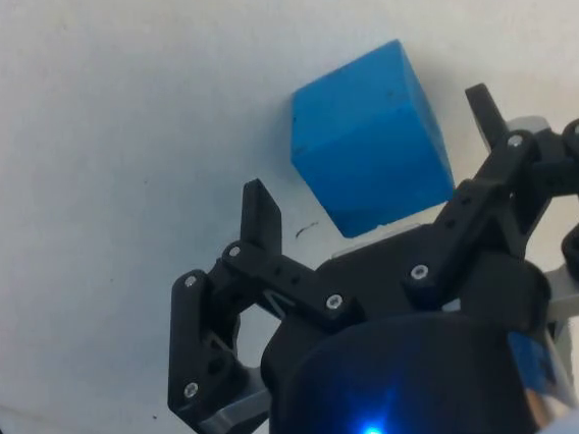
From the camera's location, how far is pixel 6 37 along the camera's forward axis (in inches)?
10.42

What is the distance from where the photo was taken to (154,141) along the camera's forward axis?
295mm

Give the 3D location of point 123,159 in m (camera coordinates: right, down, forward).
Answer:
(-0.081, -0.028, 0.303)

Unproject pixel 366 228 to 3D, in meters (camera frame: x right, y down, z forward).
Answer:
(0.032, 0.005, 0.256)

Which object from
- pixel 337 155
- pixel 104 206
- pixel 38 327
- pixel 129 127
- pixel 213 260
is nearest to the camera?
pixel 337 155

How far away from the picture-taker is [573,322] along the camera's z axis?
1.194ft

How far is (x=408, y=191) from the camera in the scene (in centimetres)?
24.2

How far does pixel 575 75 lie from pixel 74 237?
25.9cm

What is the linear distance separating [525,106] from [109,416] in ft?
1.162

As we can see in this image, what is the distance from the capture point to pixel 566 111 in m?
0.276

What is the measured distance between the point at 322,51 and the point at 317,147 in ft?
0.173

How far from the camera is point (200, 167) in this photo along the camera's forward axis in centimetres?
30.5

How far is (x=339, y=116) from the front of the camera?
238 mm

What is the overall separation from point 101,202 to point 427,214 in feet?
0.549

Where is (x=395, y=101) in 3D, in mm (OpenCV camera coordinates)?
(38, -42, 225)

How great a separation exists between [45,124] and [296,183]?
121mm

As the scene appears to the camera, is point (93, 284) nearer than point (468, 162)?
No

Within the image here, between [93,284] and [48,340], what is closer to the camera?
[93,284]

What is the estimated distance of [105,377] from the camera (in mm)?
423

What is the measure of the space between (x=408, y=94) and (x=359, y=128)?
2.1 cm

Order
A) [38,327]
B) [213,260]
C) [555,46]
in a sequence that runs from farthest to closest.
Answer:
[38,327] > [213,260] > [555,46]

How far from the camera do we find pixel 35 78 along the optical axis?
0.909ft

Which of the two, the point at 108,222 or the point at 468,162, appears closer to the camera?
the point at 468,162
